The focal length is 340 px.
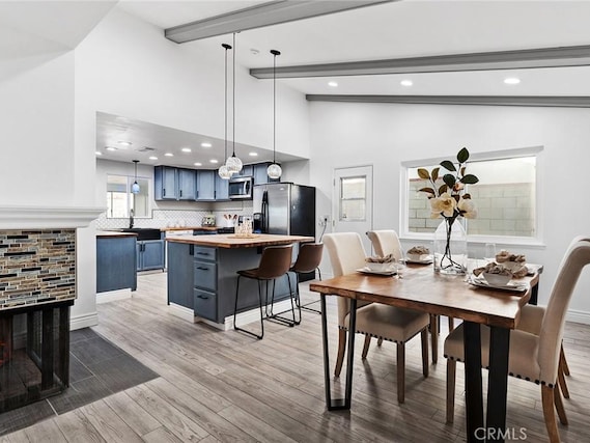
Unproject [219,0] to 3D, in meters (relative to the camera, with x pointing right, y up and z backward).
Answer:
(-0.69, 2.03, -3.11)

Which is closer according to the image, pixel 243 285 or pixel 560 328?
pixel 560 328

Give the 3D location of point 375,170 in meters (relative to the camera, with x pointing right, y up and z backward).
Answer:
(1.29, 0.81, -5.28)

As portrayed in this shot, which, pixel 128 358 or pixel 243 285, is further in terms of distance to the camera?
pixel 243 285

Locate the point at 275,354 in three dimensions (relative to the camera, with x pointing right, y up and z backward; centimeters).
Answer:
(-16, -111, -283)

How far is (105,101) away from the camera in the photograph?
351cm

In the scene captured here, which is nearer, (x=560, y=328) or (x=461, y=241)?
(x=560, y=328)

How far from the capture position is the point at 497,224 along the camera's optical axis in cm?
424

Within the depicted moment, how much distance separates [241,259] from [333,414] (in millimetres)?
2007

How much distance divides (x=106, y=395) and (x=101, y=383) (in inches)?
7.6

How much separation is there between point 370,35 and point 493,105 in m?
2.01

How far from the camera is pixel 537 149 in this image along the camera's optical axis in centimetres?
388

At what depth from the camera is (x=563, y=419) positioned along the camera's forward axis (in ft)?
6.02

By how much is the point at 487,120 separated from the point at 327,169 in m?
2.57

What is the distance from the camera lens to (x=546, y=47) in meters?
2.68

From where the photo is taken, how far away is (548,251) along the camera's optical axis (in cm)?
381

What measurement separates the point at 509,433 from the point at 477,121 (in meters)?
3.68

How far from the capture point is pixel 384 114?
17.0 ft

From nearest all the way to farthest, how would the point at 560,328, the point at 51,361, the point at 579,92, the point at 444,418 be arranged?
the point at 560,328, the point at 444,418, the point at 51,361, the point at 579,92

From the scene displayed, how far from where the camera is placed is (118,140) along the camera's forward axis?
489cm

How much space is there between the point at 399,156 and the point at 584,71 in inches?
94.2

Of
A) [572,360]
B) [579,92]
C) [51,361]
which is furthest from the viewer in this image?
[579,92]

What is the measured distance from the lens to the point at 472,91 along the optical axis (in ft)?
13.3
